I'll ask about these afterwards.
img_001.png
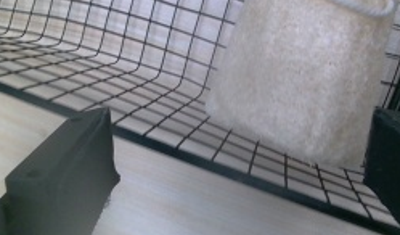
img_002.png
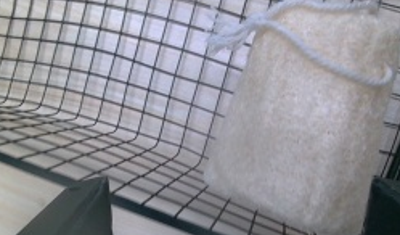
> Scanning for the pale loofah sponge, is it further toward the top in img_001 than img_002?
yes
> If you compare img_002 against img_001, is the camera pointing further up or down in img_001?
down
